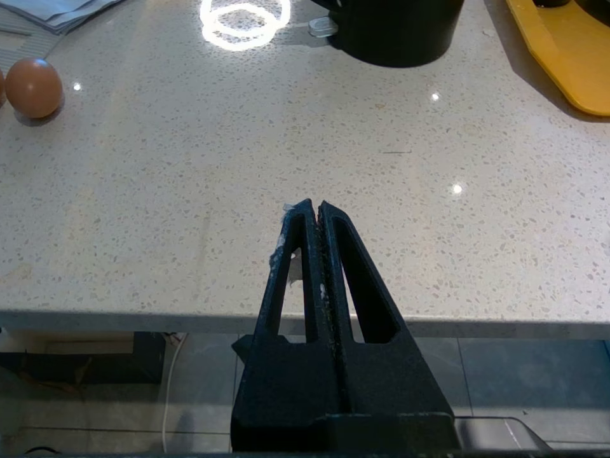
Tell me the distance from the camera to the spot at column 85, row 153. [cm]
34.8 cm

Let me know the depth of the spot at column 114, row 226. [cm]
31.0 cm

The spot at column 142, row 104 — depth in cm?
38.5 cm

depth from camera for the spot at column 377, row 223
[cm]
32.6 cm

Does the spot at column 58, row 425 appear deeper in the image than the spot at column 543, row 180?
Yes

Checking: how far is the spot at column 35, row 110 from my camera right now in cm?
34.8 cm

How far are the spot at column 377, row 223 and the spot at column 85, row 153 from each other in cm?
26.1 cm

